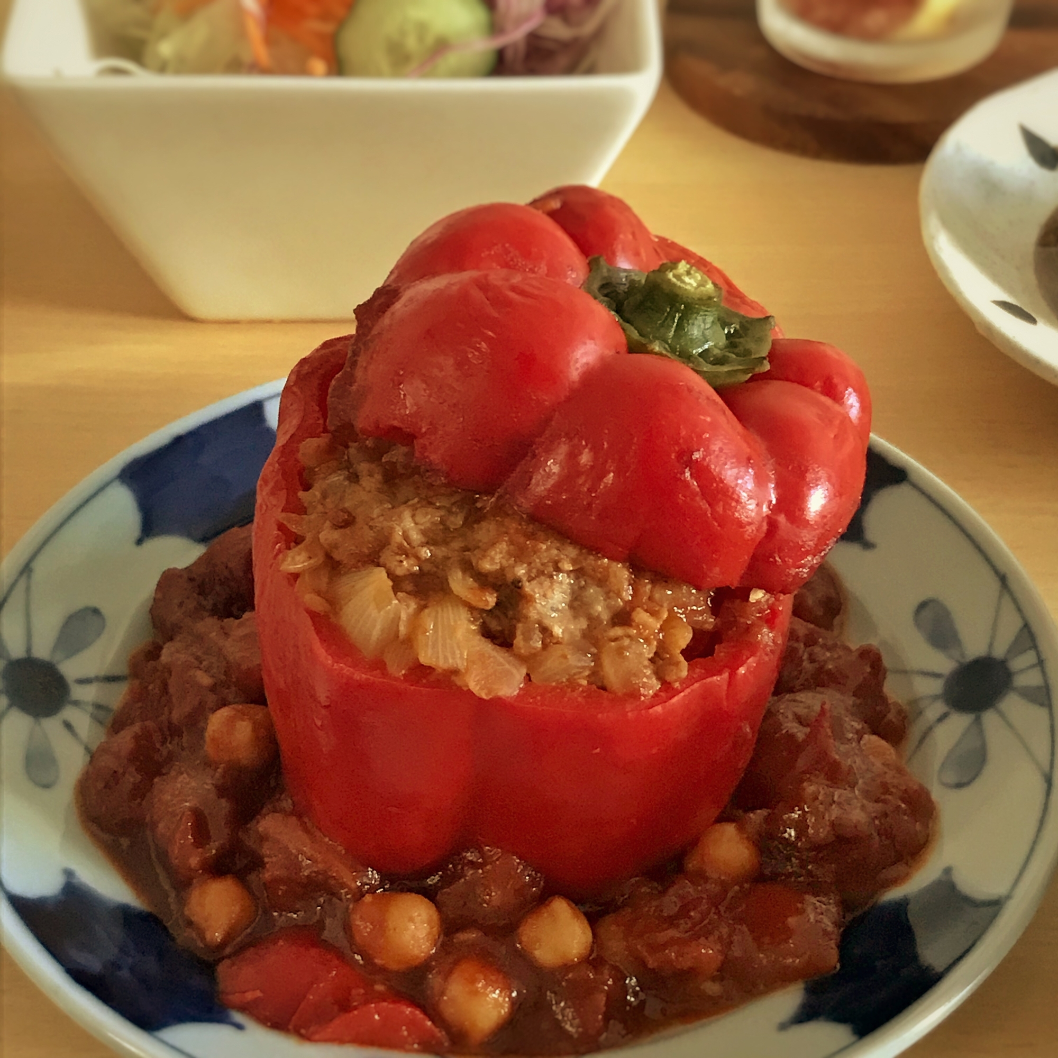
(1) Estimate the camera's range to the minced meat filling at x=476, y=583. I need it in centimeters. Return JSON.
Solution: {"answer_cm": 25.9}
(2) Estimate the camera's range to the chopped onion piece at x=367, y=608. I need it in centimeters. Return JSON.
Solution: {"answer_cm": 25.9}
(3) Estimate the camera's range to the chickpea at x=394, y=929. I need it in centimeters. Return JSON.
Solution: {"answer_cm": 27.4}
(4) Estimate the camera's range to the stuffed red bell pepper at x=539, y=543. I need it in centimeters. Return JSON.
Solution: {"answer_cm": 25.6}
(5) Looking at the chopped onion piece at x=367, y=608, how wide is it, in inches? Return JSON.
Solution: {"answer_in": 0.4}
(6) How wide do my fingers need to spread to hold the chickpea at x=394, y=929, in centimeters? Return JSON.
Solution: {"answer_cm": 1.2}
